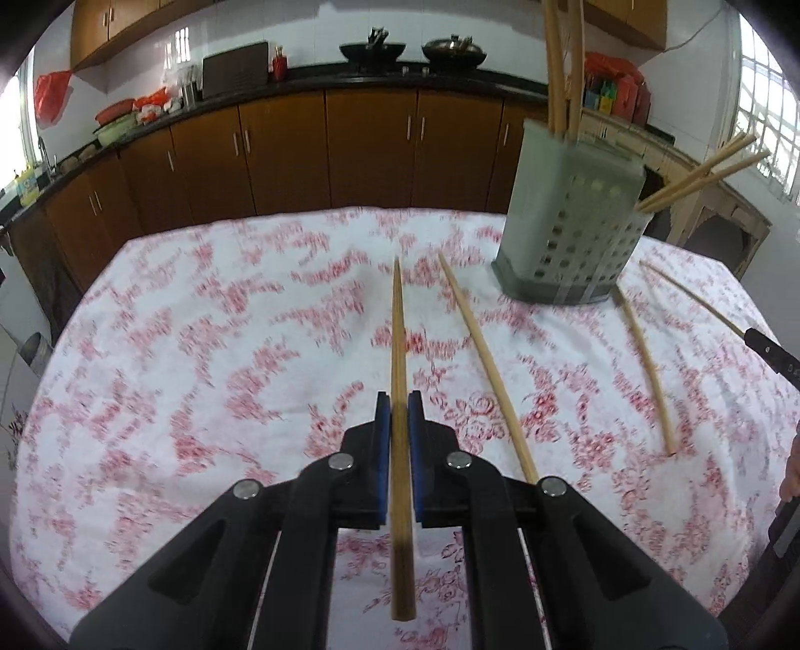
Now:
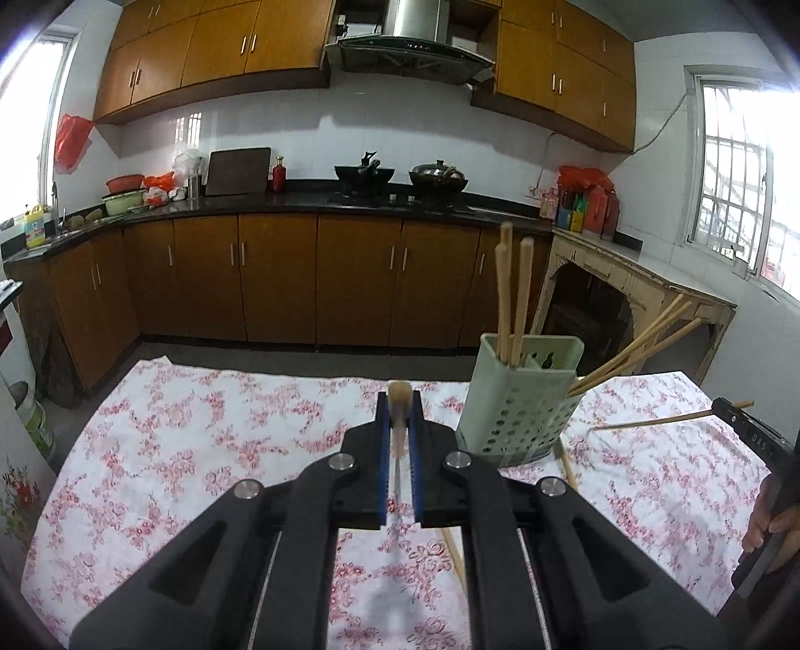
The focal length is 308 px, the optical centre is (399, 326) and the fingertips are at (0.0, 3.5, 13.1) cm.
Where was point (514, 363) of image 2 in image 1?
[574, 137]
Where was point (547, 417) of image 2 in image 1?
[611, 238]
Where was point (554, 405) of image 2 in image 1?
[619, 221]
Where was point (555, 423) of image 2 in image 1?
[619, 250]
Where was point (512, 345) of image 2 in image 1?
[569, 116]
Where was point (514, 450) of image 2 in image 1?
[571, 281]
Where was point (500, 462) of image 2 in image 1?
[555, 299]
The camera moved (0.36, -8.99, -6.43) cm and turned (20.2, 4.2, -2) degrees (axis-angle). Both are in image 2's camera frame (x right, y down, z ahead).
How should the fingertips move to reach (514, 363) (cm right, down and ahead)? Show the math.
In image 1: (574, 137)
Lens distortion: too large to triangulate
Depth by eye ≈ 25.2 cm
Right of the camera ≈ 10.0 cm
Down from the camera ≈ 3.2 cm
Offset = (right, down, depth) - fingertips = (10.0, 3.2, 25.2) - (0.0, 3.5, 13.1) = (10.0, -0.3, 12.1) cm
Between the fingers? no
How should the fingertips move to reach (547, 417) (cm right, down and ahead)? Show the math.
In image 1: (611, 238)
Lens distortion: too large to triangulate
Depth by eye ≈ 28.8 cm
Right of the camera ≈ 15.7 cm
Down from the camera ≈ 9.6 cm
Offset = (right, down, depth) - fingertips = (15.7, 9.6, 28.8) - (0.0, 3.5, 13.1) = (15.7, 6.1, 15.7) cm
Between the fingers? no
